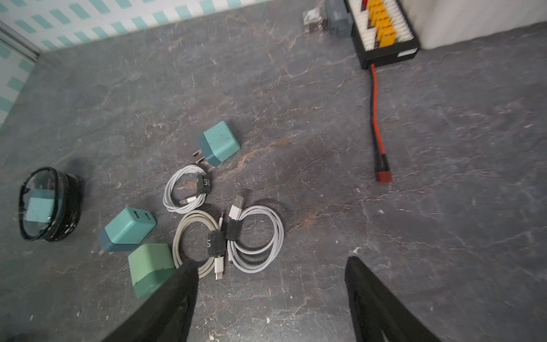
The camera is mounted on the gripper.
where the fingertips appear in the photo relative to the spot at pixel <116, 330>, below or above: above
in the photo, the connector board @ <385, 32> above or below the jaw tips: above
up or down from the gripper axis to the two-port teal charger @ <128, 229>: down
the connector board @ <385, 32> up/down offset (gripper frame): up 12.1 cm
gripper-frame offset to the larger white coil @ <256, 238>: left 1.6 cm, down 8.5 cm, forward 10.5 cm
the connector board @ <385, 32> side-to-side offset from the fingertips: right 14.9 cm
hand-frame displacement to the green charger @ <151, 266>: left 12.9 cm, down 9.5 cm, forward 7.6 cm
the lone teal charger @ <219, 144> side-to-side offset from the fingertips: left 6.7 cm
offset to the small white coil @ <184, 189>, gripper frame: left 12.2 cm, down 6.0 cm, forward 16.5 cm
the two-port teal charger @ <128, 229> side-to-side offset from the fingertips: left 16.9 cm
